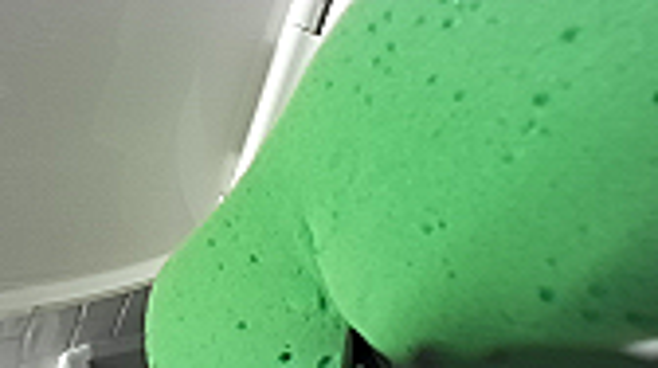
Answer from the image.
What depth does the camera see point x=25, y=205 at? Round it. 21 centimeters
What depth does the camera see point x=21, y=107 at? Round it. 19 centimeters
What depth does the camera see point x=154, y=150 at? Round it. 24 centimeters
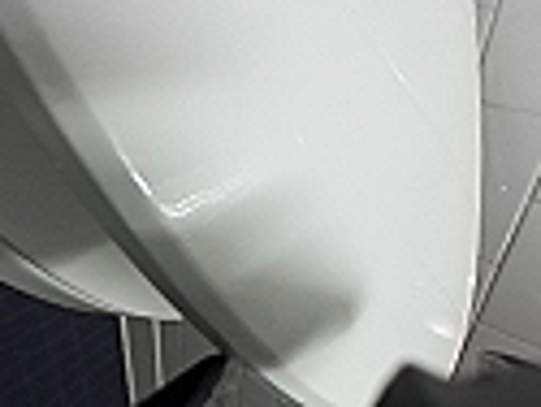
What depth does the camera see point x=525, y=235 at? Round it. 39 centimeters
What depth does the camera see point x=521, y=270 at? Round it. 40 centimeters
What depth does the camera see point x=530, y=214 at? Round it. 38 centimeters
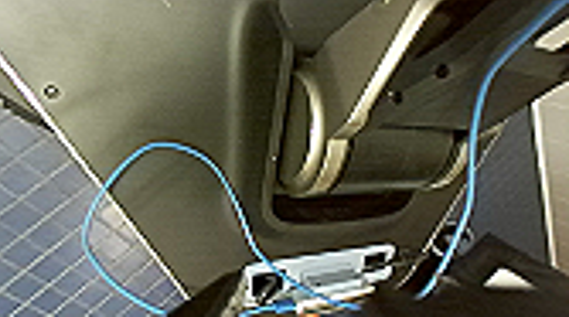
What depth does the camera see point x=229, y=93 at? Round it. 28 centimeters
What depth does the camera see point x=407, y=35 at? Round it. 19 centimeters
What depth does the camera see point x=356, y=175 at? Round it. 26 centimeters
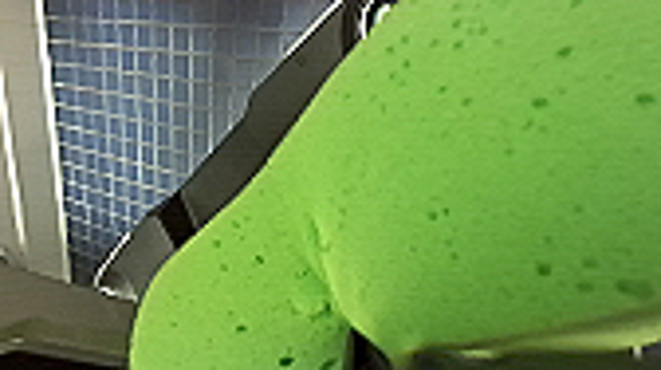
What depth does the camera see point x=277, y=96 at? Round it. 34 centimeters
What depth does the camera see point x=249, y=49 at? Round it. 63 centimeters
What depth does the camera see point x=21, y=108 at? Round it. 88 centimeters
